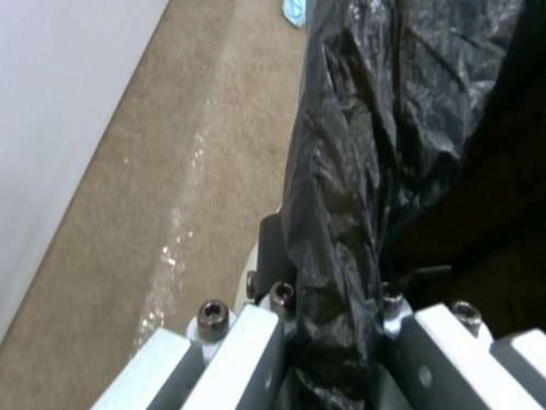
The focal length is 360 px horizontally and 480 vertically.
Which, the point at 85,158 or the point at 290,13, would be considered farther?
the point at 290,13

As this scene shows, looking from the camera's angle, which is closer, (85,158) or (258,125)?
(85,158)

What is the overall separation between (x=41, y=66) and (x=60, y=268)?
0.672 ft

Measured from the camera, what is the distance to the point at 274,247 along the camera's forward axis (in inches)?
4.72

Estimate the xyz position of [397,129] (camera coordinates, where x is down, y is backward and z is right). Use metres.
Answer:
(-0.017, -0.108, 0.038)

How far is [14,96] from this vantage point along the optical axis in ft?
1.246

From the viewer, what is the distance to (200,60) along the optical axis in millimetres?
783

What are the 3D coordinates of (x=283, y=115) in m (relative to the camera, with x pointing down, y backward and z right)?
(-0.143, -0.760, 0.024)

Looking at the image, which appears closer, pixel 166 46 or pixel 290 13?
pixel 166 46

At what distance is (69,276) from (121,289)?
0.071 m

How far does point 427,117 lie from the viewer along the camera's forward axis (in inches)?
4.24

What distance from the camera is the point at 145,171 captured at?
607 millimetres

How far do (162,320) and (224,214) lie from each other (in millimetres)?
170

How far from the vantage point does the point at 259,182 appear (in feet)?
2.149

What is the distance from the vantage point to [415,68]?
0.108 meters

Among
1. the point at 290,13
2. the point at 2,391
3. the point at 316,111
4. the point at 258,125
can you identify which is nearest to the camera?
the point at 316,111

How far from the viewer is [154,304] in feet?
1.650

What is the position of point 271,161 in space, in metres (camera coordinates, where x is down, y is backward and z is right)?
(-0.062, -0.687, -0.002)

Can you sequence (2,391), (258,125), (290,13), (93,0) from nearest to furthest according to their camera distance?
(2,391) < (93,0) < (258,125) < (290,13)

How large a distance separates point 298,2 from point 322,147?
92.5 centimetres

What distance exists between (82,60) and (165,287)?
26.7cm

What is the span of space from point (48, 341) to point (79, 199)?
17.1 cm

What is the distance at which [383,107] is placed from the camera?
0.347ft
